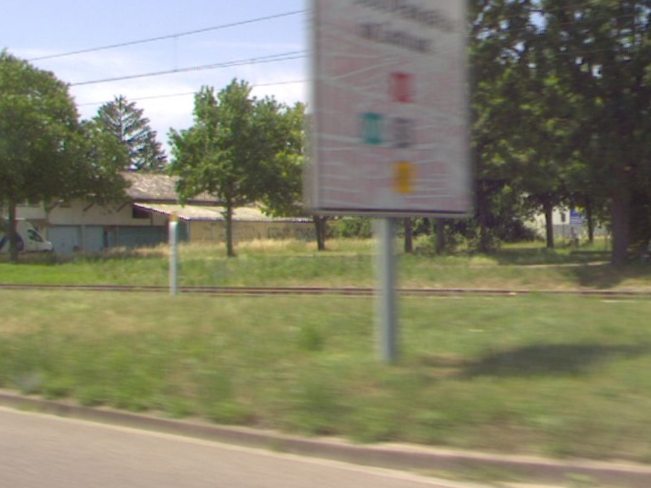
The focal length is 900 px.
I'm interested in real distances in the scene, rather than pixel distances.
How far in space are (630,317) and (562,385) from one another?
419 centimetres

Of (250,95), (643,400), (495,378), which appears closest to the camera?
(643,400)

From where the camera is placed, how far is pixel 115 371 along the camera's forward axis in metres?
8.96

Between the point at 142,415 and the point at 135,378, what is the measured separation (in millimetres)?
473

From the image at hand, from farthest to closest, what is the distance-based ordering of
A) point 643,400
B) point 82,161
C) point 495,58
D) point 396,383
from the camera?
point 82,161, point 495,58, point 396,383, point 643,400

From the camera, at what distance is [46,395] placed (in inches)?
350

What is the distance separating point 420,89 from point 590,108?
16.6m

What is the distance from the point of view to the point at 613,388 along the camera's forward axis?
6.92 metres

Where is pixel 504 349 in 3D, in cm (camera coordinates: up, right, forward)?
(-106, 187, 920)

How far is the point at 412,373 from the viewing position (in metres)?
7.07

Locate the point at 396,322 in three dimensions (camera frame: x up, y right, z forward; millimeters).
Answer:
(-996, 947, 11835)

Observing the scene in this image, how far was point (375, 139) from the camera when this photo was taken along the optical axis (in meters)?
8.58

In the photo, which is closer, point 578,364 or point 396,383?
point 396,383

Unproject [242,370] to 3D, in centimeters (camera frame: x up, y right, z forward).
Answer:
(-111, -73, 846)

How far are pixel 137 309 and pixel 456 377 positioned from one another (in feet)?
26.9

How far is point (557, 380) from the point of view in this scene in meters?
7.27

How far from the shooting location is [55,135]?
50095 mm

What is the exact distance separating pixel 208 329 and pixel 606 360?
18.2ft

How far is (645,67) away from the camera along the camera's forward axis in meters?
27.2

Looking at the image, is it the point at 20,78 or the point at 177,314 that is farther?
the point at 20,78

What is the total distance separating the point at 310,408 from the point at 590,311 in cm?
640

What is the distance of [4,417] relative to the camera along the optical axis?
8.56 m

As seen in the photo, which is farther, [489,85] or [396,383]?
[489,85]
